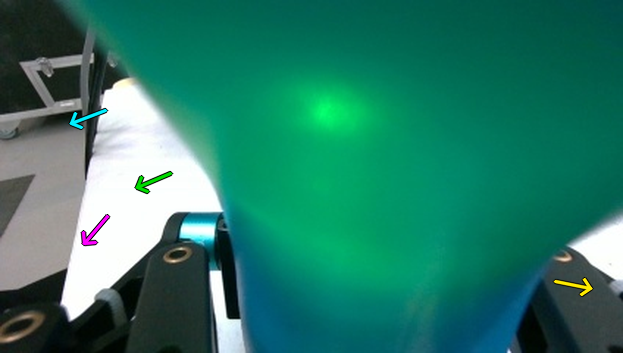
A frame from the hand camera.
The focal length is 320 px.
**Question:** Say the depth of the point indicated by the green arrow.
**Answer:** approx. 22.7 centimeters

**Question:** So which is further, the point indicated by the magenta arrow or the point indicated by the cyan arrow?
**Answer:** the point indicated by the cyan arrow

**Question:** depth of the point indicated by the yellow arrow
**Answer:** approx. 6.7 centimeters

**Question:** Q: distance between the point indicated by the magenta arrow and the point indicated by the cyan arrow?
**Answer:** approx. 193.0 centimeters

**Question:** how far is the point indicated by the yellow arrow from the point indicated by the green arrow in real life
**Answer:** approx. 24.3 centimeters

